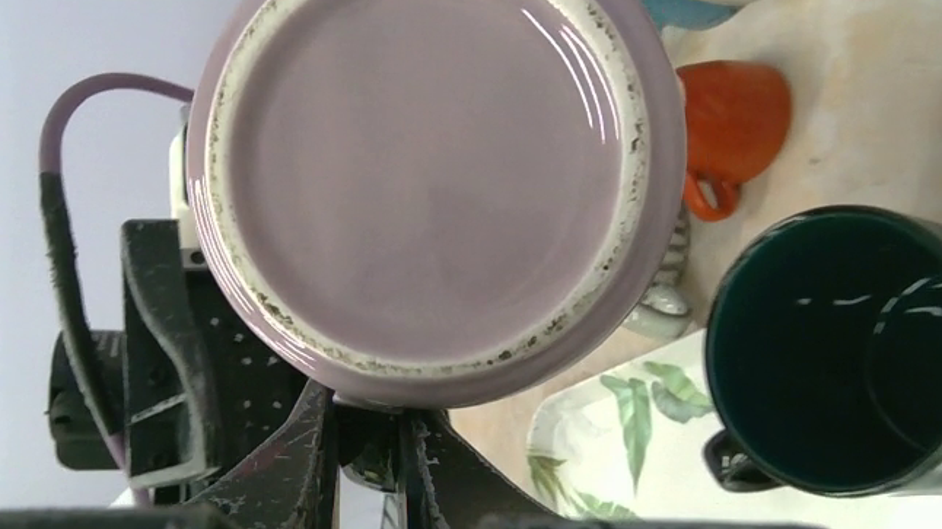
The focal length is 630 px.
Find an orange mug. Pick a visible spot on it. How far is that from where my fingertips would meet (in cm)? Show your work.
Where the fingertips would meet: pixel (377, 384), depth ≈ 14.9 cm
Orange mug: pixel (740, 99), depth ≈ 30.3 cm
Forward = object depth - fingertip depth = 30.3 - 14.9 = 15.4 cm
Right of the fingertips ≈ 17.2 cm
Down from the fingertips ≈ -11.6 cm
Distance = √(forward² + right² + down²) = √(15.4² + 17.2² + (-11.6)²) = 25.8 cm
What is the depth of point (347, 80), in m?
0.102
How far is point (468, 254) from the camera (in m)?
0.100
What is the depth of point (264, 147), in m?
0.104
